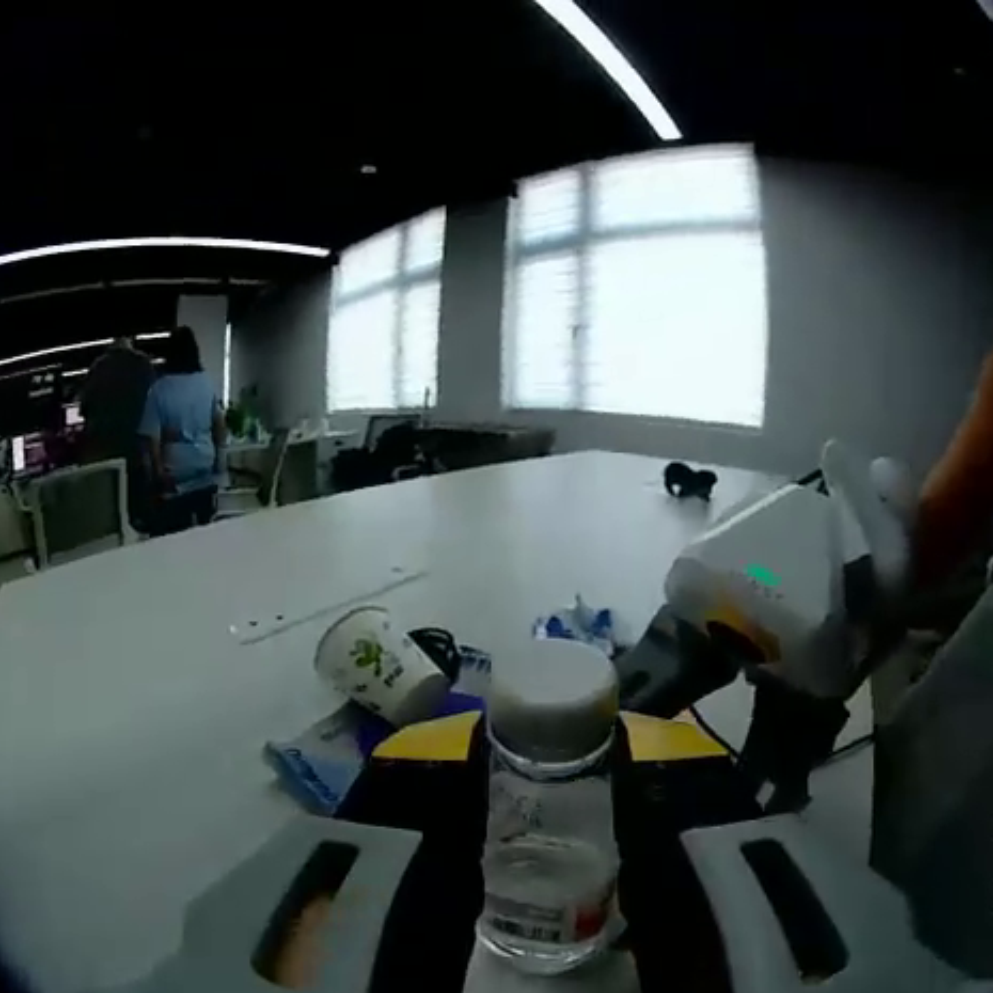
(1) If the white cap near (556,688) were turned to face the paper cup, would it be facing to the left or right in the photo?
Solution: left
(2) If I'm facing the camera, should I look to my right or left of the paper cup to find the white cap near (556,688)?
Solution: left
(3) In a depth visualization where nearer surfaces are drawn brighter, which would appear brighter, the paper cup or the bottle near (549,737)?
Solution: the bottle
